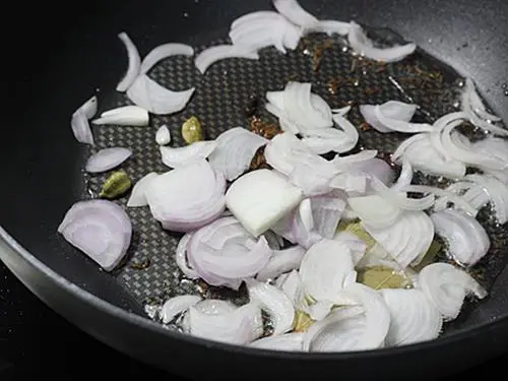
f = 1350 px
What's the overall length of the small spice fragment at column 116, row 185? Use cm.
1.6 cm
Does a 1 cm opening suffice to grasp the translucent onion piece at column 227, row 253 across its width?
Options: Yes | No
No
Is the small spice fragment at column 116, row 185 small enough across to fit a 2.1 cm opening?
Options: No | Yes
Yes
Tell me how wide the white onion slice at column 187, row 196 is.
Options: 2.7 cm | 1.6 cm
2.7 cm
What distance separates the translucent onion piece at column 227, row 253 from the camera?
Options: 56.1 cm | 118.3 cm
56.1 cm
